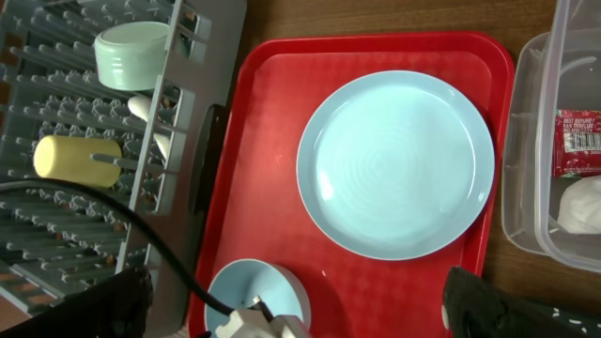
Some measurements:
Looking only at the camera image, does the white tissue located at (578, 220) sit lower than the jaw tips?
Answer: No.
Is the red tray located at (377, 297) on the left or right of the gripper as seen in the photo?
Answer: Right.
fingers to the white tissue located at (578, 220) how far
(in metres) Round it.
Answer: About 0.24 m.
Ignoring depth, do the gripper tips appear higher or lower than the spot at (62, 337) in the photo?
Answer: Higher.
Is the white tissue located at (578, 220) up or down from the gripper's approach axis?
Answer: Down.
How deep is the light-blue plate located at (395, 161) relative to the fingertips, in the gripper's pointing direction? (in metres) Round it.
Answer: About 0.21 m.
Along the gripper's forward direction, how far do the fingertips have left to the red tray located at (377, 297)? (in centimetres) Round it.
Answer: About 15 cm.
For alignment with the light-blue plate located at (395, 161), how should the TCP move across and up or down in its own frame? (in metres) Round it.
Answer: 0.10 m to the right / 0.05 m down.
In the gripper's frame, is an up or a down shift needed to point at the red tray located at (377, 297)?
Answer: Down.
